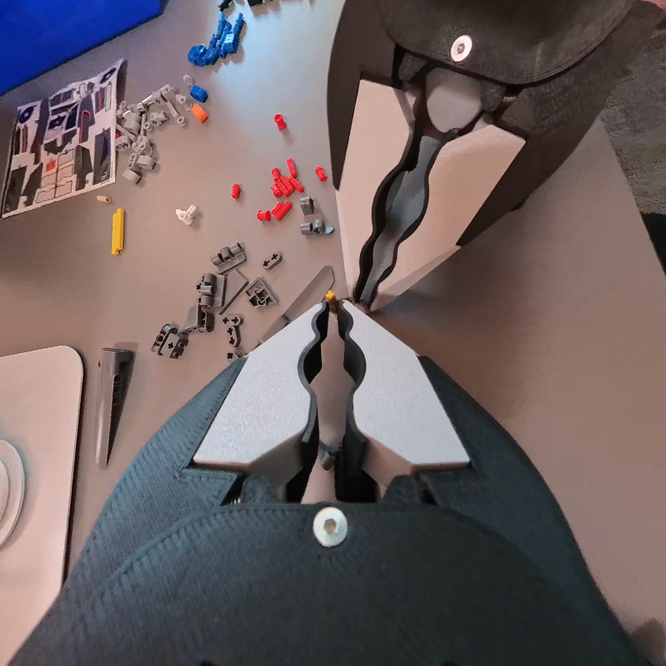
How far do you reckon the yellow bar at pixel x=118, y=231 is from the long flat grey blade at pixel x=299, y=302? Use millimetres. 187 mm.
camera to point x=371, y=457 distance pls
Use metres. 0.07 m.
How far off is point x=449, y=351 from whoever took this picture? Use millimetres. 160 mm.
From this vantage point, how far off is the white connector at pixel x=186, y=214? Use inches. 9 in.
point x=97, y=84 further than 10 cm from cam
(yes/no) Yes.
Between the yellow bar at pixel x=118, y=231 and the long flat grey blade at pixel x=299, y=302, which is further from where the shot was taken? The yellow bar.
